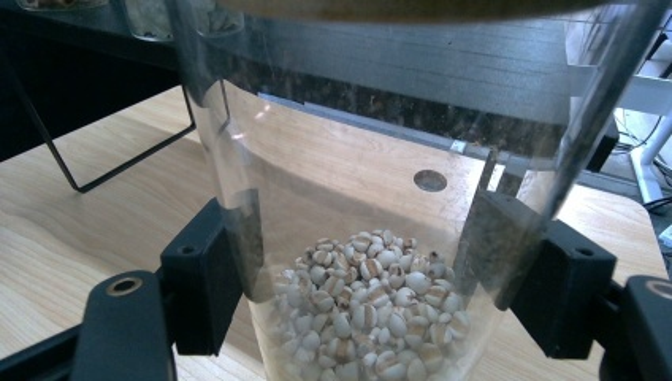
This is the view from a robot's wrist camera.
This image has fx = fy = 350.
Input: How far back from the lens is the spot at pixel <645, 288>? Reply in plain English.
Output: About 6.2 centimetres.
Input: Okay, the spot at pixel <175, 99> versus the spot at pixel <27, 343>: which one's closer to the camera? Reply in plain English.
Output: The spot at pixel <27, 343> is closer.
Input: I'd like the distance from the camera to the spot at pixel <173, 189>. Reply in plain English.
Output: Maybe 43.9 centimetres.
Input: how far apart the spot at pixel <596, 296> and the spot at pixel <656, 165>
Reply in plain English.
Output: 209.8 centimetres
Input: Would the spot at pixel <656, 165> be more than 240 centimetres from the camera in this shot?
Output: No.
Input: Which is closer: the spot at pixel <67, 181>, the spot at pixel <596, 296>? Reply in plain English.
Output: The spot at pixel <596, 296> sits closer.
